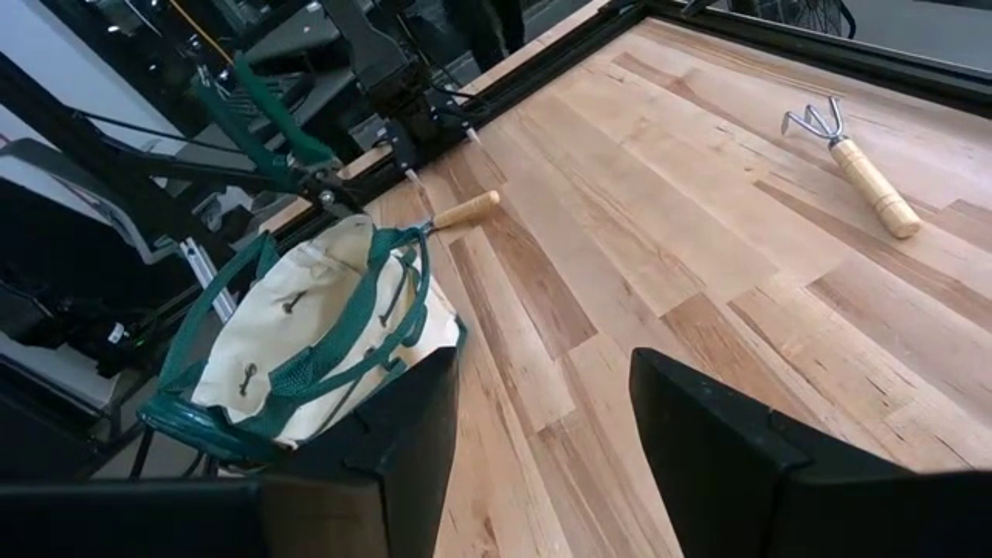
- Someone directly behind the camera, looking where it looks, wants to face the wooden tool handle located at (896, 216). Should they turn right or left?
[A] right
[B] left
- A
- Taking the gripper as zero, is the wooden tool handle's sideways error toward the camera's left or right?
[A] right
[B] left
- A
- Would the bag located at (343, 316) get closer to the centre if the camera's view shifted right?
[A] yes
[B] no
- B
